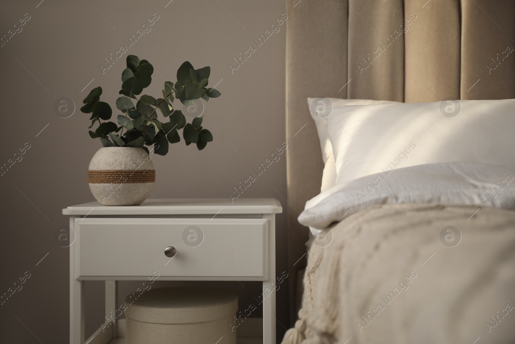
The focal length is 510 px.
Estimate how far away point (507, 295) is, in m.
0.587
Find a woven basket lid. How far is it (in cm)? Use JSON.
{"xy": [181, 305], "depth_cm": 113.4}
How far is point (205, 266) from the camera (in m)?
1.093
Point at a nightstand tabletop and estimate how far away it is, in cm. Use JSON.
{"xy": [180, 206], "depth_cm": 112.7}
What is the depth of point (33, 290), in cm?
155.4
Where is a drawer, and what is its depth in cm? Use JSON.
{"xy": [182, 234], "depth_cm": 109.9}
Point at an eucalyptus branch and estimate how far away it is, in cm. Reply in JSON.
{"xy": [126, 104], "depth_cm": 118.0}
